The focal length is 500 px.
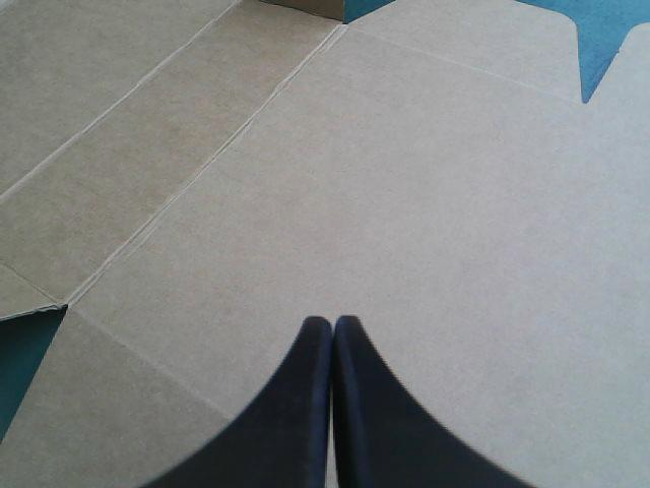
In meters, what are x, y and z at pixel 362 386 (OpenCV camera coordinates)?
(0.006, 0.028, 0.086)

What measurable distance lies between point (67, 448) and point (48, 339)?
0.058 metres

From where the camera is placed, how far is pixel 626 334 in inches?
9.67

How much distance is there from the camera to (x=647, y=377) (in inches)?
9.21

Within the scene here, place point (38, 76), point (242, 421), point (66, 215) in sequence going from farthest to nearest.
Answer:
point (38, 76) > point (66, 215) > point (242, 421)

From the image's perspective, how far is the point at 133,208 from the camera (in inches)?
11.84

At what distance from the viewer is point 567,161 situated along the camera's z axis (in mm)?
309

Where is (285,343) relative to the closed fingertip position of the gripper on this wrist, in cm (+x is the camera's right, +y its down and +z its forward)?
(-2.0, 2.9, 12.7)

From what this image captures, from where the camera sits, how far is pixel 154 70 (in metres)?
0.374

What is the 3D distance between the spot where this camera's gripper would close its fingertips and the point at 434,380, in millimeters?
132

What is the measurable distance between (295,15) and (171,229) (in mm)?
213

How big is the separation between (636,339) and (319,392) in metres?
0.222

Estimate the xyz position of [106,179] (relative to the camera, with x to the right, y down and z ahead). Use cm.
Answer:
(-13.6, -2.6, 31.5)

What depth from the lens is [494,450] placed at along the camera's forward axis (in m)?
0.218

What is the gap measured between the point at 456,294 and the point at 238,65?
231 mm

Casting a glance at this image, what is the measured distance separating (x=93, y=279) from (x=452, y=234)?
7.81 inches

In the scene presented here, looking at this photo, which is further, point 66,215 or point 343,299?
point 66,215

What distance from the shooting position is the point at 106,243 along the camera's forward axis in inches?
11.33

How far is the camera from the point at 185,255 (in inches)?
11.05

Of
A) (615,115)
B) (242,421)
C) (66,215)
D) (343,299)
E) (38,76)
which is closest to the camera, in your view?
(242,421)

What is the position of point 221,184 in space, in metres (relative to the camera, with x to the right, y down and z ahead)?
(-0.063, -0.022, 0.309)

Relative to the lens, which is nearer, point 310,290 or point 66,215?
point 310,290

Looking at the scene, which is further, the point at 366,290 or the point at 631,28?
the point at 631,28

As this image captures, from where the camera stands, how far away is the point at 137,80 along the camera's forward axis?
36.8 centimetres

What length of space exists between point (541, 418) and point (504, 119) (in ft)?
0.616

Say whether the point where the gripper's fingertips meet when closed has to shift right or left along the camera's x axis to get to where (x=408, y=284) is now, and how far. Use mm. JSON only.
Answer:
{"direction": "right", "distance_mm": 43}

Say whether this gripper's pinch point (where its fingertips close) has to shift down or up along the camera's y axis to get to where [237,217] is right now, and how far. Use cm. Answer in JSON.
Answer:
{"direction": "up", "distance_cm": 3.4}
